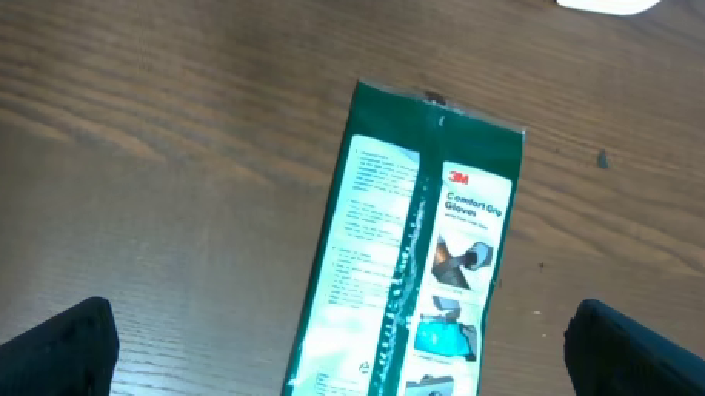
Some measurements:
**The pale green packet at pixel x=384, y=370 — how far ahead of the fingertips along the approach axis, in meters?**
0.167 m

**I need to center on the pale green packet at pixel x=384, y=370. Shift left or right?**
right

